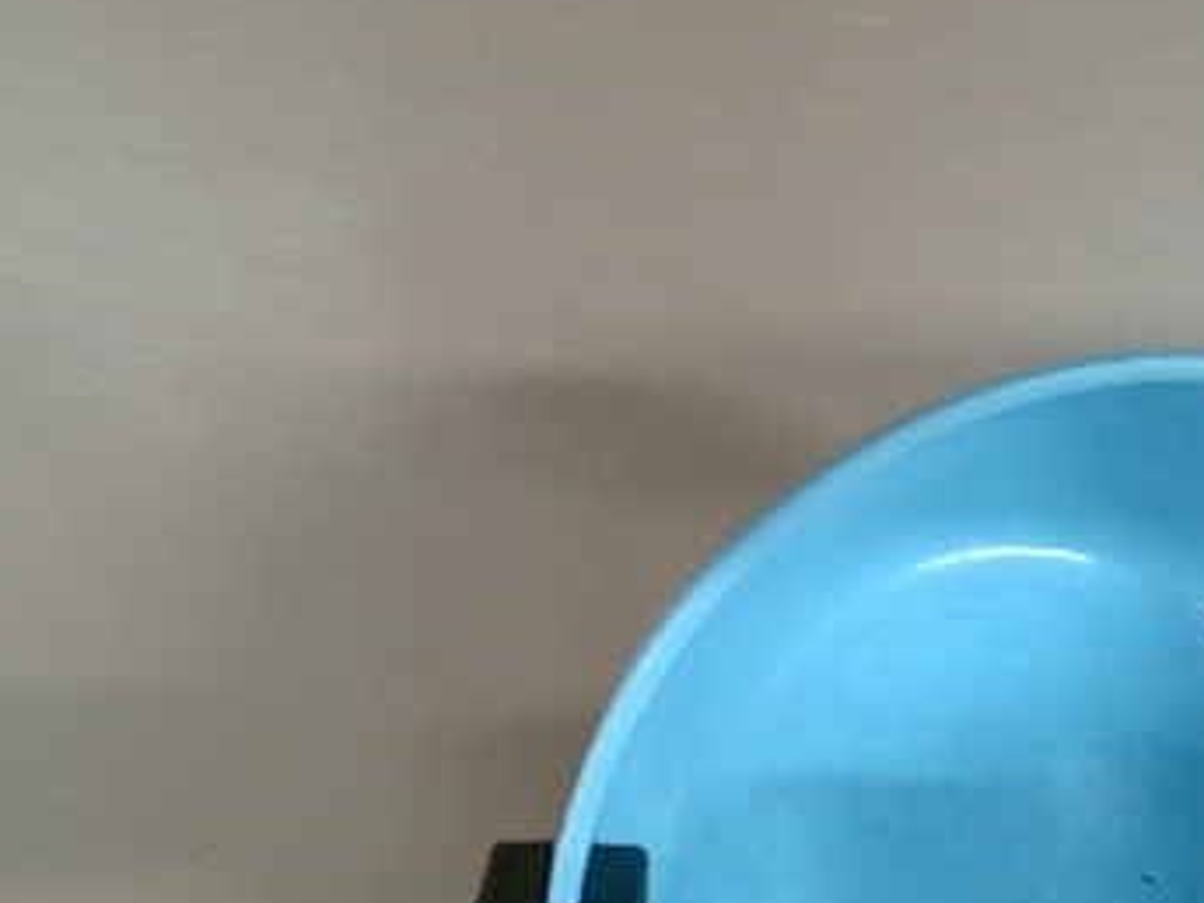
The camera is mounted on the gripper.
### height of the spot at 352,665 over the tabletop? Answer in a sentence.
Its height is 0.0 cm.

